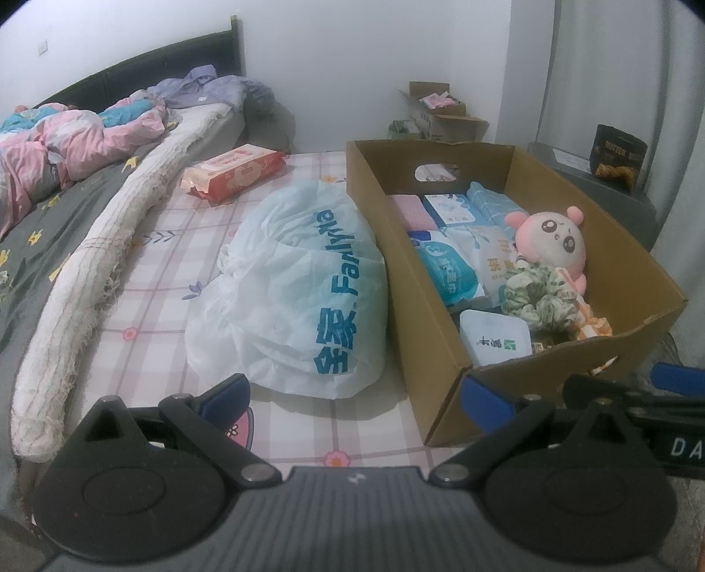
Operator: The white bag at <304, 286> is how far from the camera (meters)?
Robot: Estimated at 0.25 m.
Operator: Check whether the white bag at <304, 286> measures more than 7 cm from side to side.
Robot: yes
